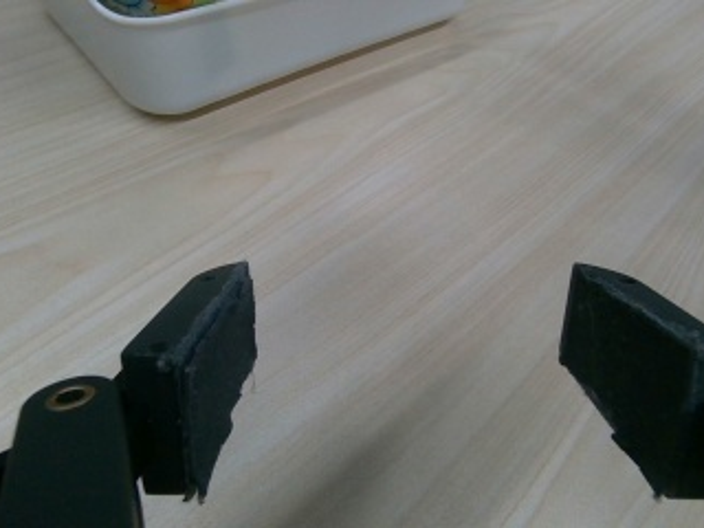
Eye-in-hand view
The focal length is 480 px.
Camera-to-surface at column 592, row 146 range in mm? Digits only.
244
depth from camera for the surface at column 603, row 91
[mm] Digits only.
276
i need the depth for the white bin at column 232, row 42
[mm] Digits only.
196
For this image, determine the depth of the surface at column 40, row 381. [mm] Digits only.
147
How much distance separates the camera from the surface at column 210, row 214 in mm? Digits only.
190
